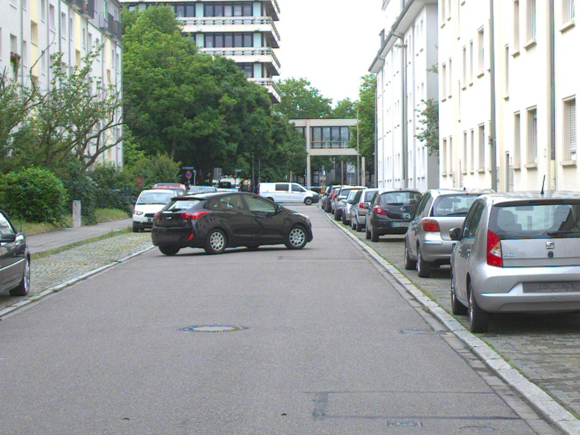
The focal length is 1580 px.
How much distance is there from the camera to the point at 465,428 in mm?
10141

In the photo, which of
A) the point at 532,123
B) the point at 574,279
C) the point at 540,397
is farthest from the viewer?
the point at 532,123

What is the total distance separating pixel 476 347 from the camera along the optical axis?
15.4 m

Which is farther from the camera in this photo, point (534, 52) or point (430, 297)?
point (534, 52)

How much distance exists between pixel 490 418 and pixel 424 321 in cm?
750

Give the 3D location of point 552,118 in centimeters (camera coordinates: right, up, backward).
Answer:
(643, 240, -3849)

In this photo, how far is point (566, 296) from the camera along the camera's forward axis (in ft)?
52.4

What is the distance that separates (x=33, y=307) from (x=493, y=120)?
31.0 m

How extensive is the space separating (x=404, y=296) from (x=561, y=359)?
8.50 m

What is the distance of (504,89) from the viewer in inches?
1885

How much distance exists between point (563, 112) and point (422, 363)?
24.2 metres

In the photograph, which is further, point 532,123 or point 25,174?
point 25,174

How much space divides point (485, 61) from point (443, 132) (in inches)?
642

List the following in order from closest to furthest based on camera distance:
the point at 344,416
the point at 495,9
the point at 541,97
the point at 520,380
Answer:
the point at 344,416 → the point at 520,380 → the point at 541,97 → the point at 495,9

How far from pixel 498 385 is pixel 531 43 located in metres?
31.2

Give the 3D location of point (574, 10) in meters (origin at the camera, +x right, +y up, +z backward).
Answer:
(6.54, 4.73, -36.21)

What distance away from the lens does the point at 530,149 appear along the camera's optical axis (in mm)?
42828

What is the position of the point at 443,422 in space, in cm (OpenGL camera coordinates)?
(101, -134, -1039)

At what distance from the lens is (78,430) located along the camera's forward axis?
1003 cm

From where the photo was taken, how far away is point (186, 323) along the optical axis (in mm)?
17951

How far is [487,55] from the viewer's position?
55522mm

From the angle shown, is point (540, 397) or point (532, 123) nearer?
point (540, 397)

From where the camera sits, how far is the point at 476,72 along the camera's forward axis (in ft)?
191
